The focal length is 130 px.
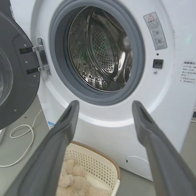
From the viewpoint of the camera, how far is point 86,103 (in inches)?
20.34

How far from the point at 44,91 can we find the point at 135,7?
0.476 m

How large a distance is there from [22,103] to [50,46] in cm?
24.0

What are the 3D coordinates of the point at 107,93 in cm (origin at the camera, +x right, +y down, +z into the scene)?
(3.4, -1.7, 48.5)

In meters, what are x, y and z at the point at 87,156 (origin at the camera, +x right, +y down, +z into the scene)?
(-0.045, 0.236, 0.542)

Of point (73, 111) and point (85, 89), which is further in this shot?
point (85, 89)

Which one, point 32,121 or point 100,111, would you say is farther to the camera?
point 32,121

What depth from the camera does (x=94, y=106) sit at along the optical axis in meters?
0.499

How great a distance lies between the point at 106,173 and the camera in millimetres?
506

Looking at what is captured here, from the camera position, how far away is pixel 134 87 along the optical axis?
378 mm

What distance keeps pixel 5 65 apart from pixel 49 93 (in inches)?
7.59

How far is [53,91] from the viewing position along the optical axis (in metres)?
0.572

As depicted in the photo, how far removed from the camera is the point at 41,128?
88.5cm

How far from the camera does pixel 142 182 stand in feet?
1.768

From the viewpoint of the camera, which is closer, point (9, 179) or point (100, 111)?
point (100, 111)

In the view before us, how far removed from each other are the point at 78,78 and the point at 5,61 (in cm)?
25.8

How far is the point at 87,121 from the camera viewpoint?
0.532 meters

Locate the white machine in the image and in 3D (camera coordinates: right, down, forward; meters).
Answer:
[105,130], at (0.027, 0.121, 0.498)
